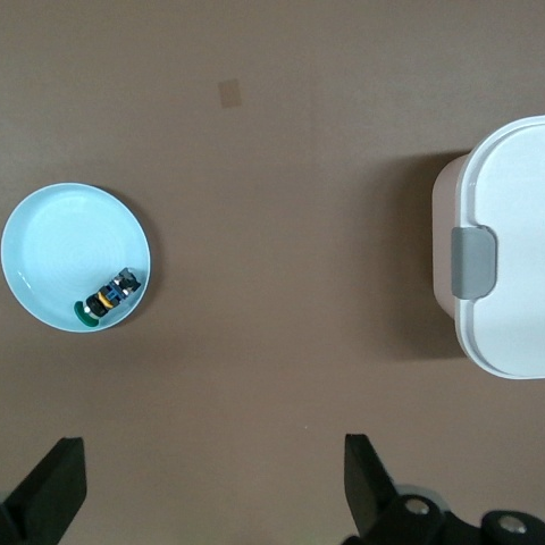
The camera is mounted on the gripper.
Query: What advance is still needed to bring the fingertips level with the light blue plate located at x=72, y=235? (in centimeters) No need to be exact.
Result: Close to 39 cm.
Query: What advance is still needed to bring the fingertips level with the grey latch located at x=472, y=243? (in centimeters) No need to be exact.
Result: Close to 22 cm.
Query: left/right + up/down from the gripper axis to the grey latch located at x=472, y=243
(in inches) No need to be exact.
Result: Move 8 in to the right and 3 in up.
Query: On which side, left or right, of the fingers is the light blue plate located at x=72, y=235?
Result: Hmm, left.
